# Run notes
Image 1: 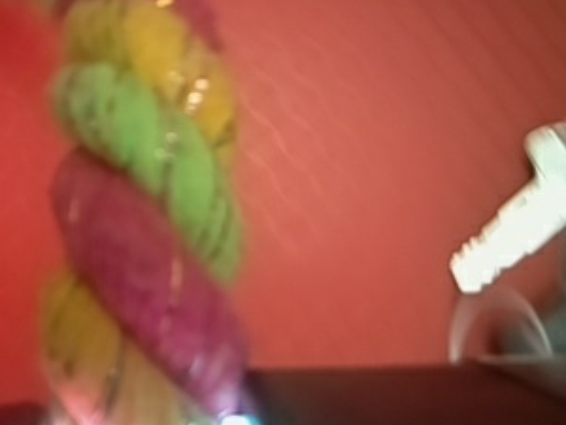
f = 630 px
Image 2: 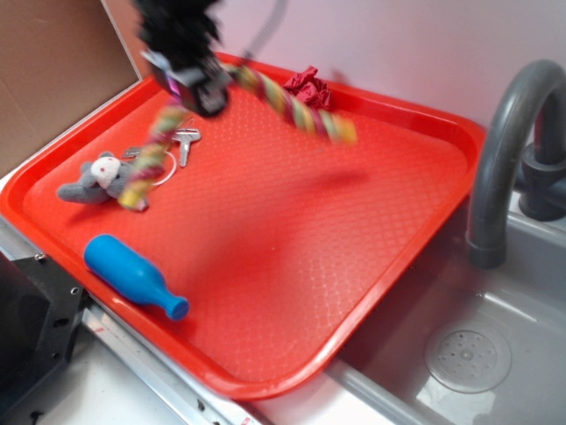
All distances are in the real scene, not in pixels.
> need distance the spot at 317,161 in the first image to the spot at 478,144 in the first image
1.8 in
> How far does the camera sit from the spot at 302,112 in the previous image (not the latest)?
6.8 in
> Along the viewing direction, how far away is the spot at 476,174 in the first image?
7.3 in
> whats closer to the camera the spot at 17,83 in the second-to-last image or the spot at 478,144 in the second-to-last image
the spot at 17,83 in the second-to-last image
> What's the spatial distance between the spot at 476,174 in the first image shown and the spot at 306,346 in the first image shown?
2.6 in
